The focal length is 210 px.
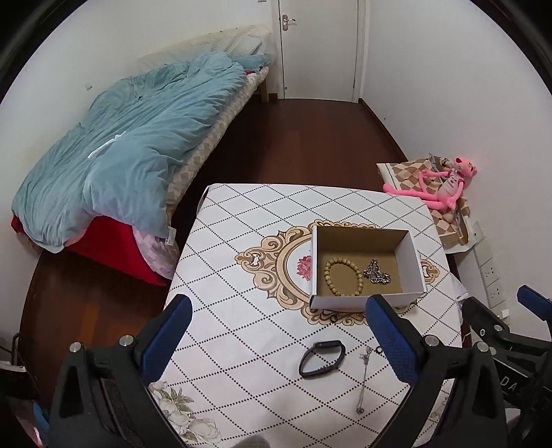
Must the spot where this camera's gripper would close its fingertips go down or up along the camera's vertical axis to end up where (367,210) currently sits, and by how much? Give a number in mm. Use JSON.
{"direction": "up", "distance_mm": 89}

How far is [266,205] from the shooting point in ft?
1.529

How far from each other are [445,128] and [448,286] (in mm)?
897

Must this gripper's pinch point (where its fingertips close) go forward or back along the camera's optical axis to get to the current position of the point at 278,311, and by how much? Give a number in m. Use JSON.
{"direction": "forward", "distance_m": 0.197}

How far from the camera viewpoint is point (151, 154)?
0.420 metres

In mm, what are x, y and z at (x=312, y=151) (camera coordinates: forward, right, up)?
(1364, 238, 564)

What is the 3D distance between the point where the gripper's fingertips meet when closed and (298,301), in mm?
223

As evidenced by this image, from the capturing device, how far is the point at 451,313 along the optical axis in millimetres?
287

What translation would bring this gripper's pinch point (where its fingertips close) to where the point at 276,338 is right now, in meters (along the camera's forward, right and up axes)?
(0.170, -0.001, -0.128)

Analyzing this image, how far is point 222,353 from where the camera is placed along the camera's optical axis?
0.287 m

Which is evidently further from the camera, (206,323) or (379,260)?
(379,260)

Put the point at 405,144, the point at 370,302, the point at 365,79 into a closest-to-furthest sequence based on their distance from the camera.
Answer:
the point at 370,302 → the point at 405,144 → the point at 365,79

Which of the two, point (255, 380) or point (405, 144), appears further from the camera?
point (405, 144)

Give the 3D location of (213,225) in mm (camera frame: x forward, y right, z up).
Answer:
(439, -138, 18)

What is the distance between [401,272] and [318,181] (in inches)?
36.04

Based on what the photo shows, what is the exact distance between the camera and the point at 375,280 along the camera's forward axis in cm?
34.3

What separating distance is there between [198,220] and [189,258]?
9.6cm

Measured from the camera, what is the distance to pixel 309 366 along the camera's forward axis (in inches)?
10.70

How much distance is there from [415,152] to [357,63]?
1406 millimetres

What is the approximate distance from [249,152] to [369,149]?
2.912ft

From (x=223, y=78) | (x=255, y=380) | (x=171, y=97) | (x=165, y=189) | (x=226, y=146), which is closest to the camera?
(x=255, y=380)

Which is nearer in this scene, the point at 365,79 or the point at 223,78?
the point at 223,78

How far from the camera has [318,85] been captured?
74.79 inches

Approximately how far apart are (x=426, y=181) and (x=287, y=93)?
1.914m

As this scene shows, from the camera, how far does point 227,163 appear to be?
1.308 meters

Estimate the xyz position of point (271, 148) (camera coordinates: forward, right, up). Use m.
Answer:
(1.399, -0.042, 0.599)

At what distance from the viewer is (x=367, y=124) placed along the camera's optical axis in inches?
65.38
